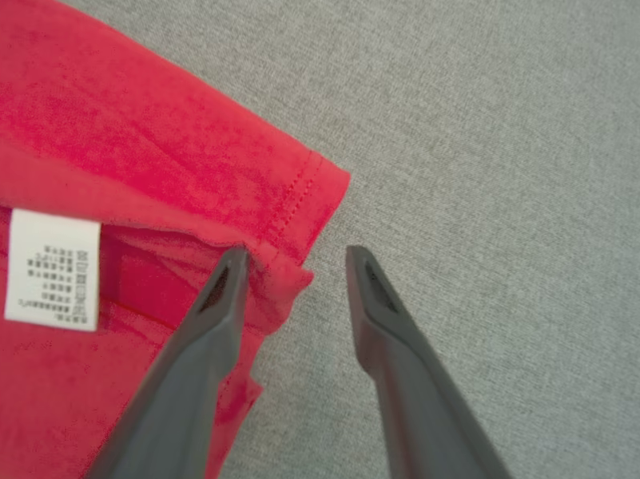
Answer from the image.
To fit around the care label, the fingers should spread 28 millimeters.
